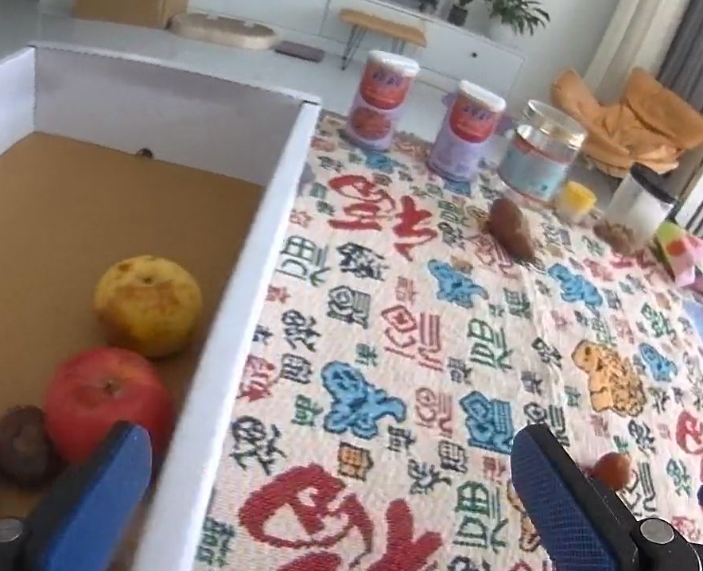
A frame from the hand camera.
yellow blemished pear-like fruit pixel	(146, 305)
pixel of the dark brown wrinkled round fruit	(21, 445)
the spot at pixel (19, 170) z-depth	38.0 cm
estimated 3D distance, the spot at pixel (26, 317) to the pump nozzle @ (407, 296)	Not visible
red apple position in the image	(108, 404)
